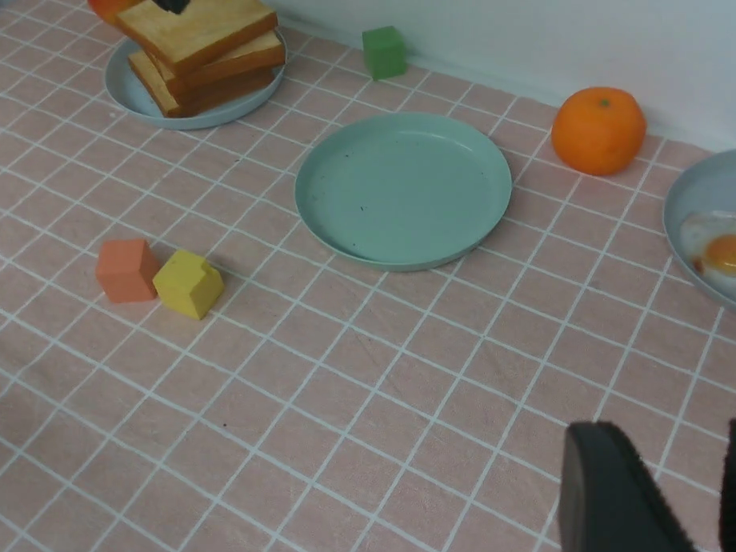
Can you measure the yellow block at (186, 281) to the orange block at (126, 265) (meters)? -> Measured in 3D, the distance from the yellow block at (186, 281) to the orange block at (126, 265) is 0.054 m.
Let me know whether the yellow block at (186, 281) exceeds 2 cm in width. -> yes
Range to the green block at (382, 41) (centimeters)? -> Along the camera's viewing axis, the green block at (382, 41) is 70.9 cm out.
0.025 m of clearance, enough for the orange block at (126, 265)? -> no
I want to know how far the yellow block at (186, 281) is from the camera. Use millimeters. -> From where the picture was taken, the yellow block at (186, 281) is about 550 mm away.
